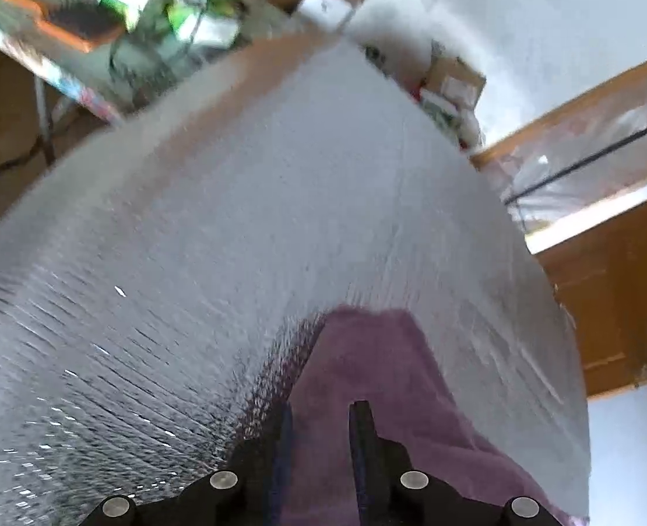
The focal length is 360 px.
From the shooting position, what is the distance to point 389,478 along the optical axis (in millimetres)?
75

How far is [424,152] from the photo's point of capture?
427mm

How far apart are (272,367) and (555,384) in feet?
1.65

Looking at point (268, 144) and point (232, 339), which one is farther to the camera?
point (268, 144)

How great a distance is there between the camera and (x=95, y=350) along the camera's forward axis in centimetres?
11.9

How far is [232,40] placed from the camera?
0.49m

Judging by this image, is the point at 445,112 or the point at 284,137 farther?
the point at 445,112

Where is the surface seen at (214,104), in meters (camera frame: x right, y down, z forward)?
(-0.075, -0.113, 0.227)

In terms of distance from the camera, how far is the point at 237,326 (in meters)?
0.17

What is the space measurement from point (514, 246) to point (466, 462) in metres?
0.49

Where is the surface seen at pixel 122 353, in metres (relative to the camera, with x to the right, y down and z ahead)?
(-0.082, 0.034, 0.126)

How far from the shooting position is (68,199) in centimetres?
14.1

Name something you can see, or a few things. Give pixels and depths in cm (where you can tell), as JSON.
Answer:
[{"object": "purple cloth", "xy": [387, 384]}, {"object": "silver quilted mat", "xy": [154, 267], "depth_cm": 15.1}, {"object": "cluttered table", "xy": [95, 16]}]

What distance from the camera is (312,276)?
0.21 m

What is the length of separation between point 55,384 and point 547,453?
1.637ft

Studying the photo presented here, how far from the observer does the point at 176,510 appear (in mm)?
59

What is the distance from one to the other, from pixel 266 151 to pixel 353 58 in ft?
1.00

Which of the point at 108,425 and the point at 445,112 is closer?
the point at 108,425
